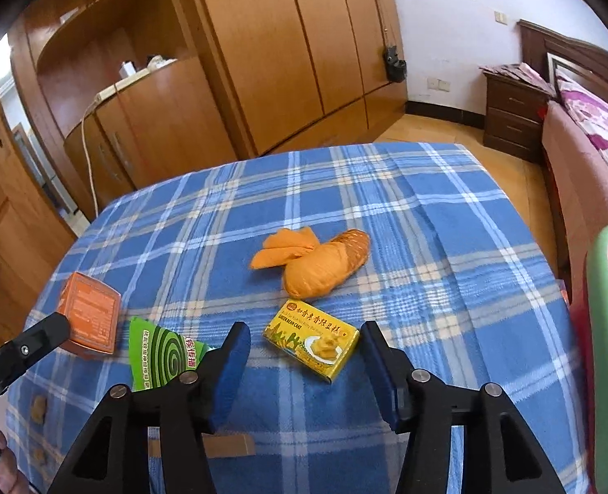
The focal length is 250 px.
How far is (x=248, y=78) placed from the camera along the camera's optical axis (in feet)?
2.102

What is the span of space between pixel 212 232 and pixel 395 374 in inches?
7.36

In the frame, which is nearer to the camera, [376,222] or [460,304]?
[460,304]

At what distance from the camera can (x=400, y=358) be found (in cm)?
8.5

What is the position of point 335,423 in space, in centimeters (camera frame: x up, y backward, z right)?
(-8.0, -9.5, 1.4)

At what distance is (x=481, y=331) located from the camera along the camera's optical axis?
105 millimetres

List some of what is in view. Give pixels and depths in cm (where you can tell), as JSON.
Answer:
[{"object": "orange box", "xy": [90, 314]}, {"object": "green mosquito-coil packet", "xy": [163, 357], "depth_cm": 12.6}]

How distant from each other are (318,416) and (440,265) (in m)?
0.112

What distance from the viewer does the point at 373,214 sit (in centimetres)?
18.6

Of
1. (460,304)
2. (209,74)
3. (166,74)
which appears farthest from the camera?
(209,74)

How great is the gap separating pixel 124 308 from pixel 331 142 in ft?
3.590

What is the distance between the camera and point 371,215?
18.5cm

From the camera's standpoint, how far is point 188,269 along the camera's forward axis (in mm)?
188

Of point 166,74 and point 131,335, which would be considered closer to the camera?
point 131,335

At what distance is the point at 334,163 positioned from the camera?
0.824 feet

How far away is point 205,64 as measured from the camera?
0.567 metres

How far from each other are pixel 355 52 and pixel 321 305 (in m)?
1.336

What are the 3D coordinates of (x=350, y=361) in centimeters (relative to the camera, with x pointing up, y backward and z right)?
(-5.6, -11.5, 2.3)
